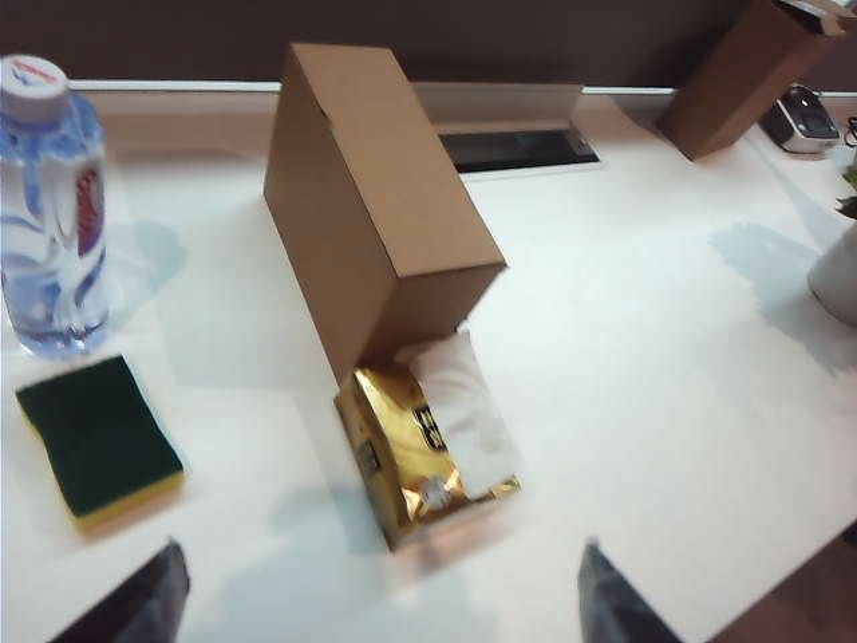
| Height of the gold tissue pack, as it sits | 6.6cm |
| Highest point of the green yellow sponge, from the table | 3.0cm |
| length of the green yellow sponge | 10.2cm |
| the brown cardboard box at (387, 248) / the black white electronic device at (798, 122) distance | 110.2cm |
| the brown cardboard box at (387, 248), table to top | 17.6cm |
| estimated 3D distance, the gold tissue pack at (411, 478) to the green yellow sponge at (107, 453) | 20.6cm |
